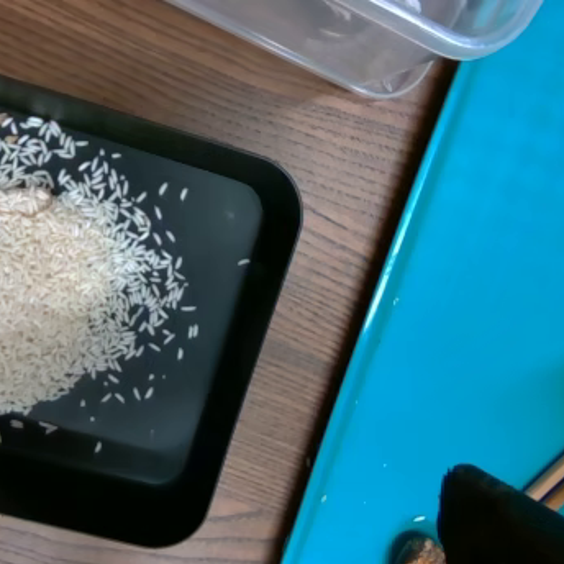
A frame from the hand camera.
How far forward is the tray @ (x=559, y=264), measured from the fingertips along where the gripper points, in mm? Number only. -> 184
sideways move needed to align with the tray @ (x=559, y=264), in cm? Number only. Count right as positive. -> 18.2
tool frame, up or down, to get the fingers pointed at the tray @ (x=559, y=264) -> down
